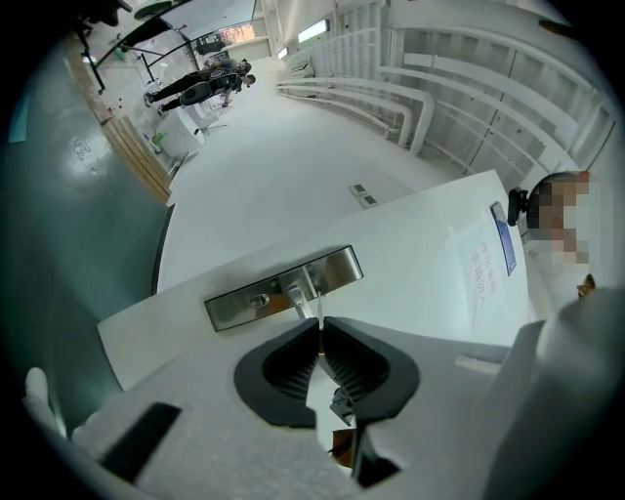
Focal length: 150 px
camera to pixel (299, 260) distance pls
roughly 0.282 m

camera to pixel (226, 332) distance pls
roughly 0.259 m

camera to the keyhole at (259, 300) distance pls
roughly 0.263 m

